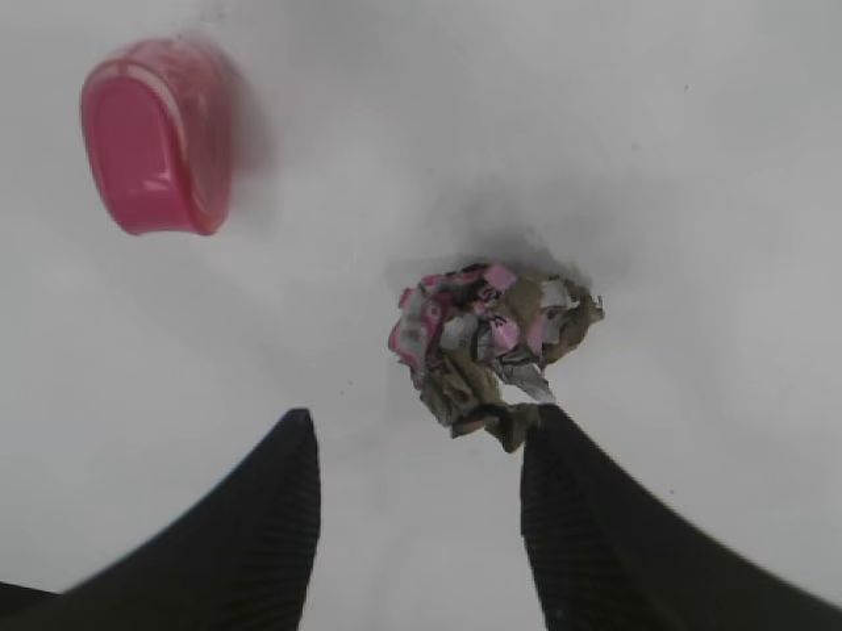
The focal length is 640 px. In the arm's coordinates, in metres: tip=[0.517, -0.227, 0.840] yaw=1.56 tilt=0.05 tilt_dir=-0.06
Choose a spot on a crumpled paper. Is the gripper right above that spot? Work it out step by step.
Crumpled paper: pixel (490, 343)
Spot straight below the gripper: (414, 340)
Gap right in the picture ≈ 0.018 m
Gap up in the picture ≈ -0.005 m
Picture right, in the arm's axes = (cos(yaw), sin(yaw)) = (cos(1.56), sin(1.56)) = (0.011, 1.000)
Picture up, in the arm's axes = (-sin(yaw), cos(yaw)) = (-1.000, 0.011)
Move = gap right × picture right + gap up × picture up = 0.018 × (0.011, 1.000) + (-0.005) × (-1.000, 0.011) = (0.005, 0.018) m
New position = tip + move = (0.517, -0.227) + (0.005, 0.018) = (0.522, -0.209) m
Length of the move = √(0.005² + 0.018²) = 0.019 m
Lined up (within 0.02 m)? 0.019 < 0.02, so yes
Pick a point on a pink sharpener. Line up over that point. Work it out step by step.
Pink sharpener: pixel (161, 136)
Spot straight below the gripper: (414, 340)
Gap right in the picture ≈ -0.048 m
Gap up in the picture ≈ 0.048 m
Picture right, in the arm's axes = (cos(yaw), sin(yaw)) = (cos(1.56), sin(1.56)) = (0.011, 1.000)
Picture up, in the arm's axes = (-sin(yaw), cos(yaw)) = (-1.000, 0.011)
Move = gap right × picture right + gap up × picture up = -0.048 × (0.011, 1.000) + 0.048 × (-1.000, 0.011) = (-0.049, -0.047) m
New position = tip + move = (0.517, -0.227) + (-0.049, -0.047) = (0.468, -0.274) m
Length of the move = √((-0.049)² + (-0.047)²) = 0.068 m
Lined up before moving (within 0.02 m)? 0.068 ≥ 0.02, so no
